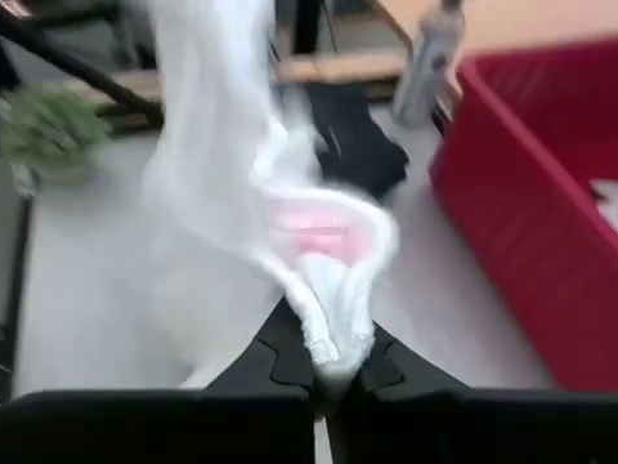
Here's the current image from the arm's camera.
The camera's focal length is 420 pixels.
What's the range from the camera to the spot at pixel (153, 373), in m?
Approximately 0.493 meters
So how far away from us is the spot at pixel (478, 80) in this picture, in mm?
Approximately 534 millimeters
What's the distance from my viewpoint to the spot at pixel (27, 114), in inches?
Approximately 21.3 inches
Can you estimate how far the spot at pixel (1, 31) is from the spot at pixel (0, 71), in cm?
Approximately 6.4 centimeters
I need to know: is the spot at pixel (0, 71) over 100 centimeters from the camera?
No
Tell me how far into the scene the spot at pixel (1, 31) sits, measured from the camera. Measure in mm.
Approximately 528 millimeters
